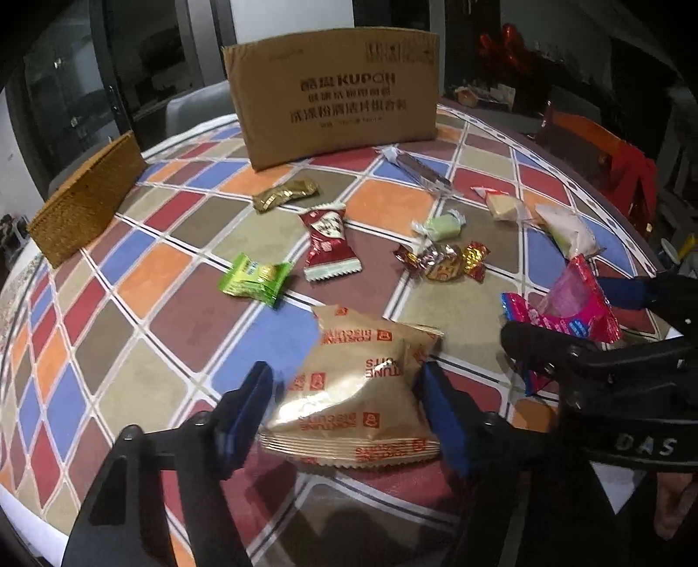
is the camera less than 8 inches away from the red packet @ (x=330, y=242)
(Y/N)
Y
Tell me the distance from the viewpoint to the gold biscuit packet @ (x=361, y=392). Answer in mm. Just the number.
86
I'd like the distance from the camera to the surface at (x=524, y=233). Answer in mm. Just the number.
181
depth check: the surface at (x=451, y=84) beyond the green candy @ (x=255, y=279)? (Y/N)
Y
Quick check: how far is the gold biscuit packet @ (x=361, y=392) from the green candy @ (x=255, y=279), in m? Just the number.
0.098
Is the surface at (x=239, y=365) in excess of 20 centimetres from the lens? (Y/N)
N
